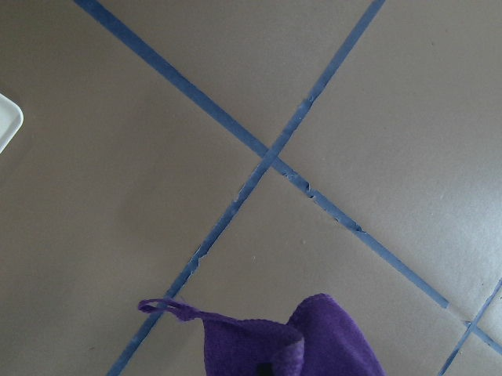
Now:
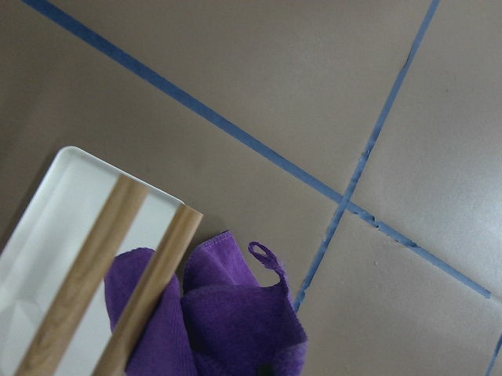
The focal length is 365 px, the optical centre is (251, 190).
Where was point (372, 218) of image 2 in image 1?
[306, 185]
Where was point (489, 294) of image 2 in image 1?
[446, 303]
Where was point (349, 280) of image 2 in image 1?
[264, 257]
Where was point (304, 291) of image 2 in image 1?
[198, 259]
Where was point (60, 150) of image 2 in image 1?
out of view
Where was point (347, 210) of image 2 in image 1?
[272, 168]
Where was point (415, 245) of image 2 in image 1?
[359, 229]
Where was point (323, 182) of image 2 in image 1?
[243, 125]
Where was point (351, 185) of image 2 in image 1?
[283, 137]
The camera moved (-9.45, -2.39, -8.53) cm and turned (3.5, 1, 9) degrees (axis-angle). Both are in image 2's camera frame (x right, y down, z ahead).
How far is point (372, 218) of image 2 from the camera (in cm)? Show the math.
Same point in image 1: (306, 185)
Lens distortion: small
With the camera's turn undone = (306, 185) rotated by (-3.5, -1, -9) degrees = (300, 199)
Parallax in x = 300 - 372 = -72 px
Pixels from centre = 300 - 251 = 49 px
Depth = (focal length * move right - pixels from centre * move ahead) / parallax = (365 * (-9.45) - 49 * (-8.53)) / (-72) = (-3449.25 - (-417.97)) / (-72) = -3031.28 / (-72) = 42.1 cm
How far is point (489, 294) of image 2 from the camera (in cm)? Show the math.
Same point in image 1: (446, 303)
Lens distortion: small
With the camera's turn undone = (446, 303) rotated by (-3.5, -1, -9) degrees = (458, 295)
Parallax in x = 458 - 489 = -31 px
Pixels from centre = 458 - 251 = 207 px
Depth = (focal length * move right - pixels from centre * move ahead) / parallax = (365 * (-9.45) - 207 * (-8.53)) / (-31) = (-3449.25 - (-1765.71)) / (-31) = -1683.54 / (-31) = 54.3 cm
